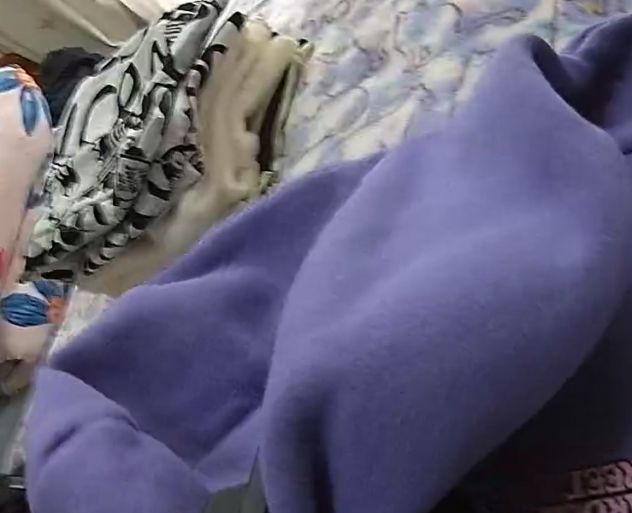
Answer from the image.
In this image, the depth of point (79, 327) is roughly 757mm.
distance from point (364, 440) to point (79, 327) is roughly 774mm
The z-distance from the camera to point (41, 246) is 498mm.
